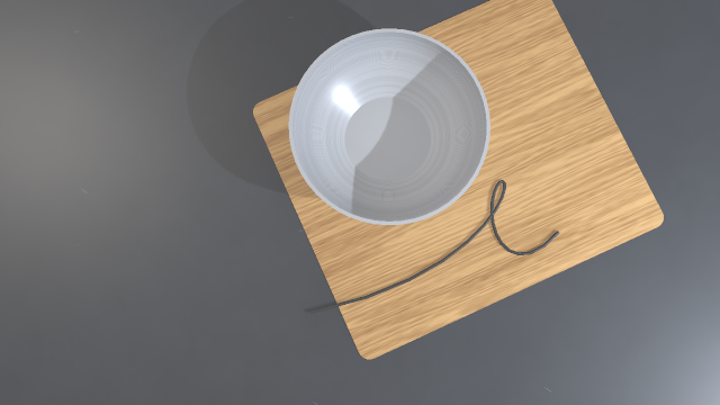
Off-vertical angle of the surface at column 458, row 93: 40°
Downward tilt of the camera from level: 82°
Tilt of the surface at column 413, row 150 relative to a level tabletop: 0°
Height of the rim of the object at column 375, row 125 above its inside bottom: 7 centimetres
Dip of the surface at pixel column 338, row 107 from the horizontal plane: 36°
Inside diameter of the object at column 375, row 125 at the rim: 23 centimetres
